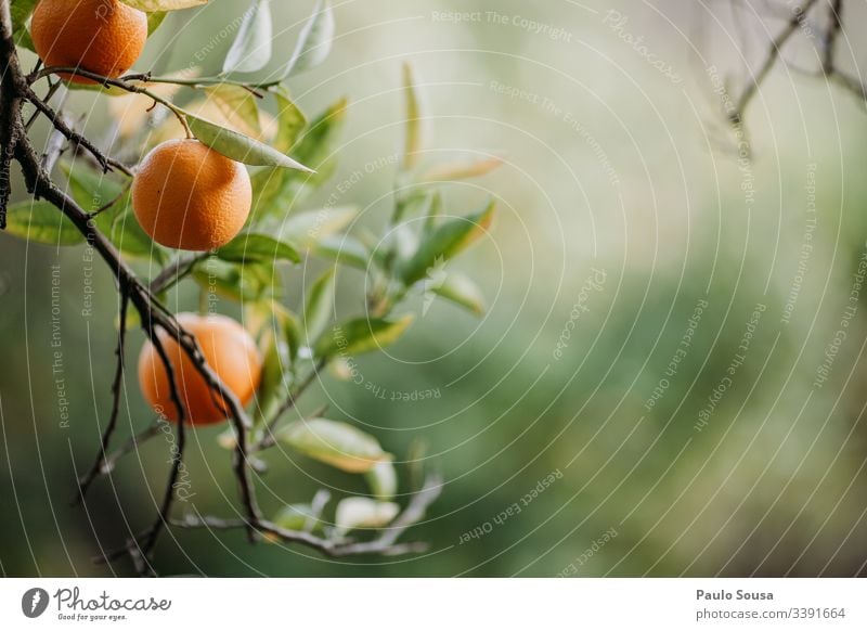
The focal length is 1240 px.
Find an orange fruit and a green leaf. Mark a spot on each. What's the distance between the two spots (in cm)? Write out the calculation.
Orange fruit: at (189, 380), depth ≈ 78.2 cm
Green leaf: at (240, 145), depth ≈ 64.8 cm
Difference in the image plane ≈ 14.0 cm
Depth difference = 78.2 - 64.8 = 13.4 cm
Total distance = sqrt(difference in the image plane^2 + depth difference^2) = sqrt(14.0^2 + 13.4^2) = 19.4 cm
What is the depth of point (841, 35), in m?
1.10
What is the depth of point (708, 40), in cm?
111.1
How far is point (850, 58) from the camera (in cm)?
110.5
